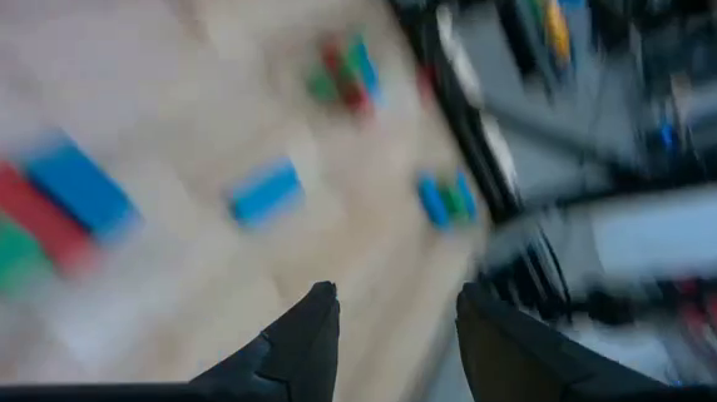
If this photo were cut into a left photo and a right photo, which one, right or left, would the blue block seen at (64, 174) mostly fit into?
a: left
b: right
a
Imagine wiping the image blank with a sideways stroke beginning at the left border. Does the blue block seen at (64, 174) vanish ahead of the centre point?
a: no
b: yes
b
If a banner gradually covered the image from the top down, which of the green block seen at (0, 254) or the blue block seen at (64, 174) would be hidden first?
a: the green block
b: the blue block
b
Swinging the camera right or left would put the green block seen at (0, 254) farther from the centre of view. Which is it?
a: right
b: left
a
